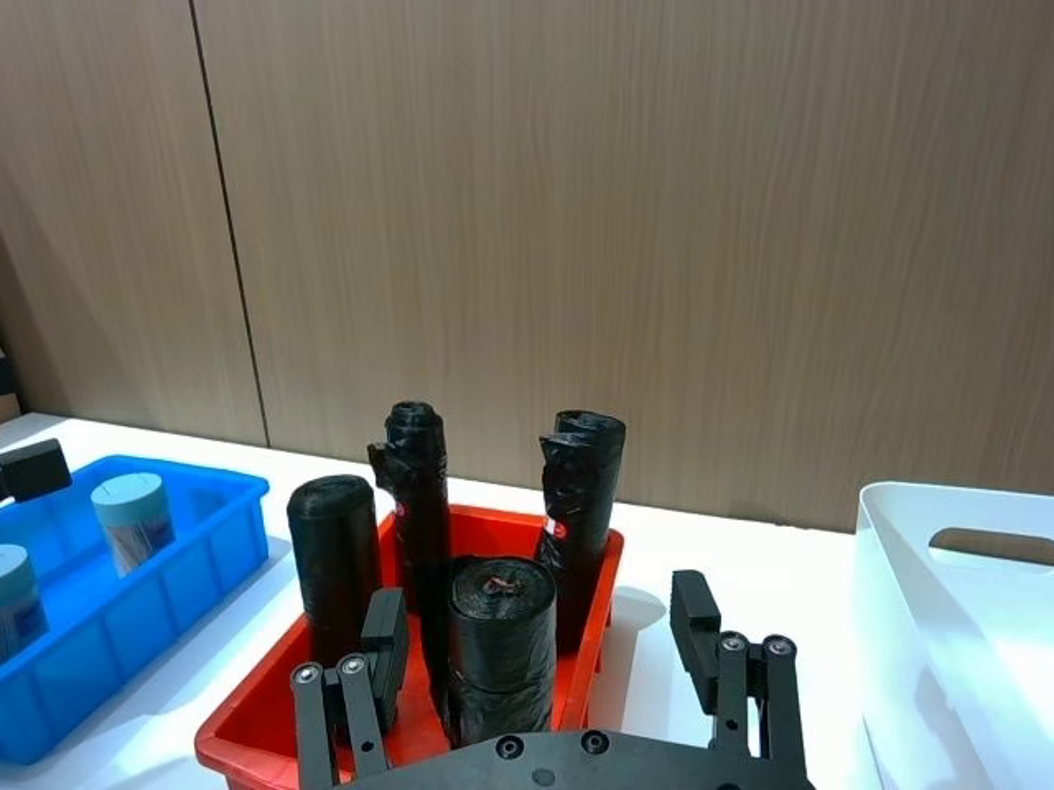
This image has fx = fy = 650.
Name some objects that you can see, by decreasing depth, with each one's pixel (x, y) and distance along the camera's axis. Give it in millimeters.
1. container with teal lid: [132, 511], 489 mm
2. black plastic bag roll: [410, 464], 444 mm
3. white plastic basket: [957, 660], 438 mm
4. black plastic bag roll: [582, 456], 414 mm
5. blue plastic bin: [104, 629], 405 mm
6. red plastic bin: [251, 739], 333 mm
7. black plastic bag roll: [331, 519], 330 mm
8. black plastic bag roll: [503, 659], 259 mm

